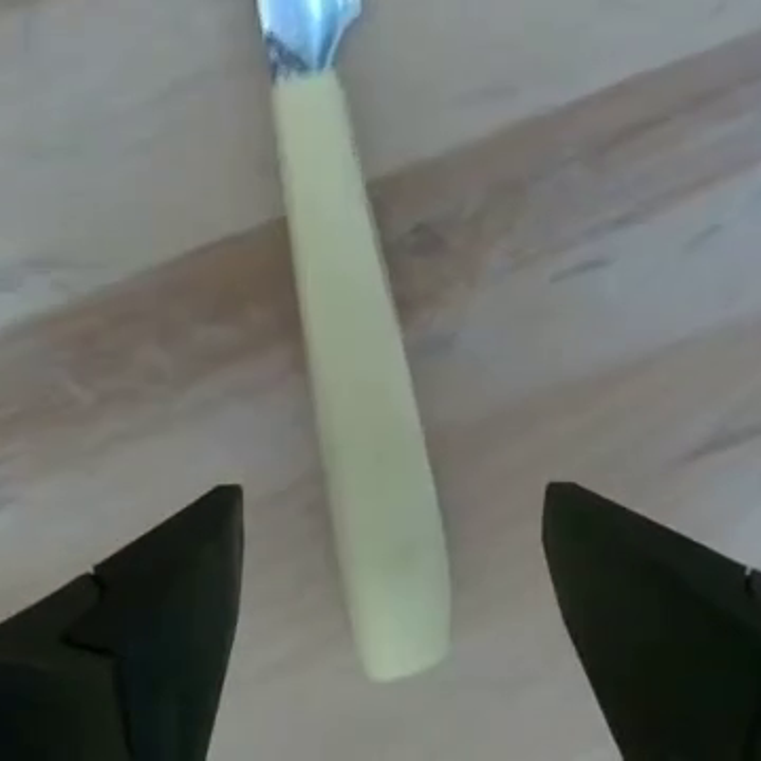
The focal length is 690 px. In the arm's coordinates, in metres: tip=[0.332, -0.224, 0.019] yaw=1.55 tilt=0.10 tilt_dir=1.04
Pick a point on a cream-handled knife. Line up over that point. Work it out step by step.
Cream-handled knife: at (354, 402)
Where the gripper would land: (381, 481)
Error right in the image ≈ -0.004 m
Error up in the image ≈ 0.014 m
Image right, in the arm's axes = (cos(yaw), sin(yaw)) = (cos(1.55), sin(1.55)) = (0.021, 1.000)
Image up, in the arm's axes = (-sin(yaw), cos(yaw)) = (-1.000, 0.021)
Move = error right × image right + error up × image up = -0.004 × (0.021, 1.000) + 0.014 × (-1.000, 0.021) = (-0.014, -0.004) m
Target = tip + move = (0.332, -0.224) + (-0.014, -0.004) = (0.318, -0.228) m
Distance to move = √((-0.014)² + (-0.004)²) = 0.015 m
Already lined up (within 0.02 m)? 0.015 < 0.02, so yes
